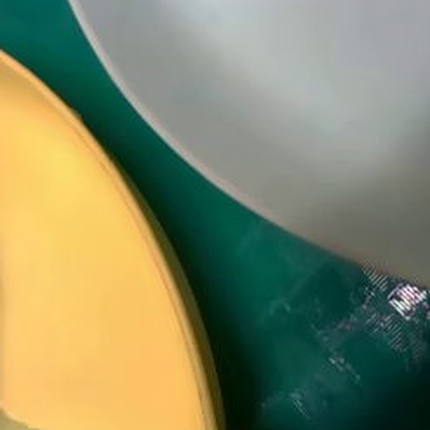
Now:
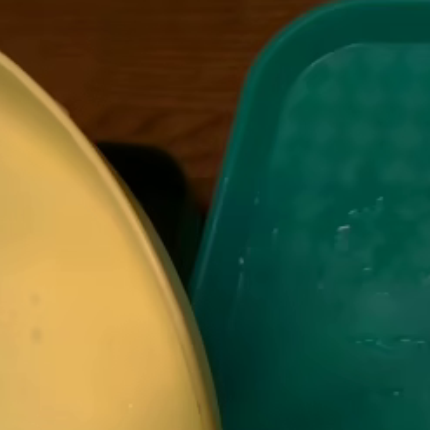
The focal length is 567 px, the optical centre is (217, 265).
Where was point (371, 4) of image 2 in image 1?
out of view
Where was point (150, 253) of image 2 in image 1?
moved
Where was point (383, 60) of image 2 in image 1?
out of view
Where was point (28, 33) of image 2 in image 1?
out of view
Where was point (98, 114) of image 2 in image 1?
out of view
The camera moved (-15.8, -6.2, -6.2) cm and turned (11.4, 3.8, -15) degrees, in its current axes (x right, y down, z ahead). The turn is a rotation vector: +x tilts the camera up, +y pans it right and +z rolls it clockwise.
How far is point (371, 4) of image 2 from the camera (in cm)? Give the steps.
Match in image 1: out of view, so can't triangulate
Depth by eye ≈ 24.4 cm
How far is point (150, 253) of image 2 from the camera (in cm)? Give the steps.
Match in image 1: it moved, so can't triangulate
Depth by eye ≈ 10.7 cm
